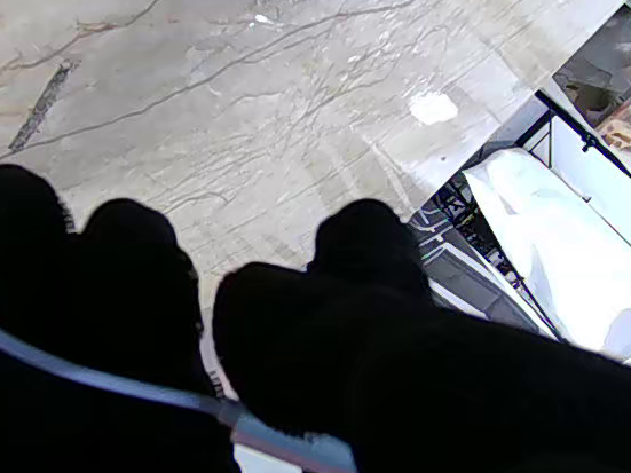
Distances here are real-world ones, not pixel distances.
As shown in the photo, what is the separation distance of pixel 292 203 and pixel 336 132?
0.094 meters

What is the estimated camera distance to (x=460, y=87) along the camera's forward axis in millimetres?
664

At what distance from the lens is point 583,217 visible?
4.549 m

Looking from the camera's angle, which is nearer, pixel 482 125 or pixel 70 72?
pixel 70 72

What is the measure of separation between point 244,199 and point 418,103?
0.207 metres

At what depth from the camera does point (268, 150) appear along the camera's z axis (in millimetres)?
454

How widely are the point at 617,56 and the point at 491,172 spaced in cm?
217.1

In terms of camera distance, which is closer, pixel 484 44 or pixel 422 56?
pixel 422 56

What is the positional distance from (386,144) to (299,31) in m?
0.300

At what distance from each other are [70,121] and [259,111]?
148mm

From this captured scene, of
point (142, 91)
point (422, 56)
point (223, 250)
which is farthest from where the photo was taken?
point (223, 250)

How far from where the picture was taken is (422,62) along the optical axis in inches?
20.73

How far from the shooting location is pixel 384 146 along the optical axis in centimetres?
64.5

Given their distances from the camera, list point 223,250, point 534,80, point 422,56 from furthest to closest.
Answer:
point 534,80, point 223,250, point 422,56

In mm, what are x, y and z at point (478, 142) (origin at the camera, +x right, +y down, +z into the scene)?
(217, -130, 937)

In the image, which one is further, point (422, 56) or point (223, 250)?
point (223, 250)

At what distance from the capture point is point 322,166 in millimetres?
563

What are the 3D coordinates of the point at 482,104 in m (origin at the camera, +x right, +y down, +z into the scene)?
(0.185, -0.151, 0.777)

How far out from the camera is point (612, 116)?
204.7 cm

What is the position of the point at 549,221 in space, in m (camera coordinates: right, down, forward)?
(1.498, -0.094, 4.533)

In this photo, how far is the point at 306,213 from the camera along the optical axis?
25.46 inches

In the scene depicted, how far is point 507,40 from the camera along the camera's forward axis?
64.5 cm

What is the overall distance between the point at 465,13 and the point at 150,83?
0.305 metres
